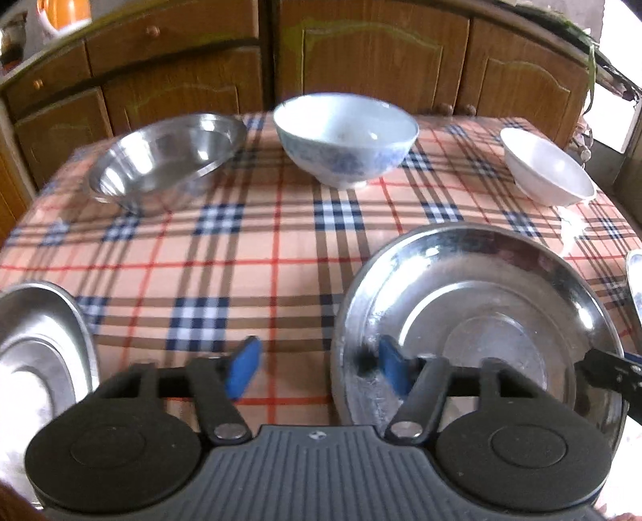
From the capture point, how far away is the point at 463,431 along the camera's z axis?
2.17 inches

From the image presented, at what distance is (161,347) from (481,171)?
38.0 cm

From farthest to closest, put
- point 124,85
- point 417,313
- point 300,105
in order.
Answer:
point 124,85
point 300,105
point 417,313

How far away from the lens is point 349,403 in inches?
4.99

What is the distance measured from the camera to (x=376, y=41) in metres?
0.422

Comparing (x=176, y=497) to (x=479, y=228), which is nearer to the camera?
(x=176, y=497)

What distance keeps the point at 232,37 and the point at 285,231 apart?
43.8 cm

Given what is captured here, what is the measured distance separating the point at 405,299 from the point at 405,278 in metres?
0.014

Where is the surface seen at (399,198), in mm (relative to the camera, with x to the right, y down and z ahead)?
(75, -71, 269)

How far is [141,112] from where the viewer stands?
494 millimetres

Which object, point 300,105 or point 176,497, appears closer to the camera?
point 176,497

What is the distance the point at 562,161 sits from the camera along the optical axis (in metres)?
0.296

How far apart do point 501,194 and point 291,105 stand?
9.88 inches

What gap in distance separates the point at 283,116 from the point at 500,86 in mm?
538

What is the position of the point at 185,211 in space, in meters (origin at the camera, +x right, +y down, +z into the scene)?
(-0.122, -0.058, 0.250)

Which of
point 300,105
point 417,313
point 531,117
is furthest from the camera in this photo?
point 531,117

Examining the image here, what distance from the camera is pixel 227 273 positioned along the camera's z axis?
20.7cm

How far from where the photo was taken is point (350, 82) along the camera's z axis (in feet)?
1.601

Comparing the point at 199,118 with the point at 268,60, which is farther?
the point at 268,60

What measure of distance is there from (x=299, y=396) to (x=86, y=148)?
51.6 centimetres

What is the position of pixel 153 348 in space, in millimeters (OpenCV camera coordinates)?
(-107, 48, 168)

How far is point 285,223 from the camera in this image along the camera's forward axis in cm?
24.0

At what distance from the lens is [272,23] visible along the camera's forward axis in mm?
400
